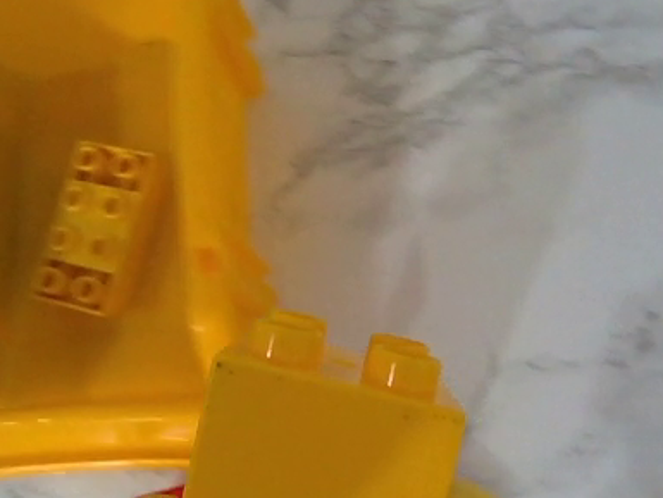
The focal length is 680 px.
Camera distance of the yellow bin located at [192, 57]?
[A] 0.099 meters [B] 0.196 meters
B
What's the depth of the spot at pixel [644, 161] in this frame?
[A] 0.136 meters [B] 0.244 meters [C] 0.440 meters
B
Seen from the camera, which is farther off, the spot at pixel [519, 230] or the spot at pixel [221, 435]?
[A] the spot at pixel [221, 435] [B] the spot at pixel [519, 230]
B
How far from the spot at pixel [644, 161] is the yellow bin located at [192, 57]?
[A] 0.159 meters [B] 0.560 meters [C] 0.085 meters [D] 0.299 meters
A
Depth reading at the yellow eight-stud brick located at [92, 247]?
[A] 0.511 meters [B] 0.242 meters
B
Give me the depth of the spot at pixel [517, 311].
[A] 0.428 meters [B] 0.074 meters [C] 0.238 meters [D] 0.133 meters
C
